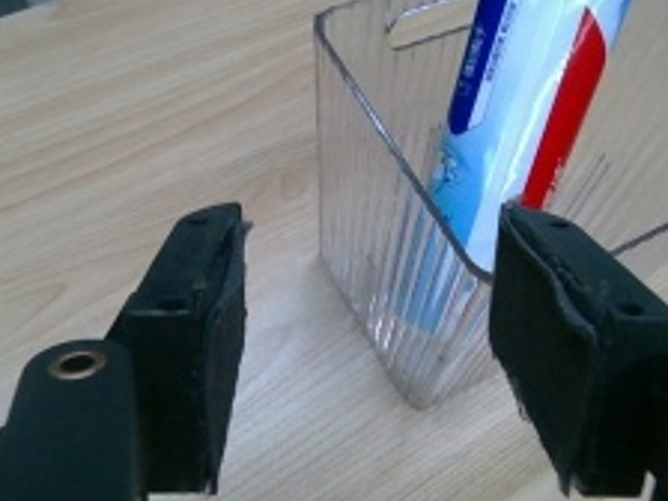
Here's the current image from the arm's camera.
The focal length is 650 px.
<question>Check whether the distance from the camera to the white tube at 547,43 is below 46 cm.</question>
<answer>Yes.</answer>
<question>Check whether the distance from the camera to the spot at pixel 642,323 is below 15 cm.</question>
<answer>Yes.</answer>
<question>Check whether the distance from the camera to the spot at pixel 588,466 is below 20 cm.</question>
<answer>Yes.</answer>
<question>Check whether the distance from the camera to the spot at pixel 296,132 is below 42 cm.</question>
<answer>Yes.</answer>
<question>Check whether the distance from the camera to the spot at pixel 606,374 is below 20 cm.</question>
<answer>Yes.</answer>
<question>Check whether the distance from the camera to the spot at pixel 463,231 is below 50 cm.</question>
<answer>Yes.</answer>
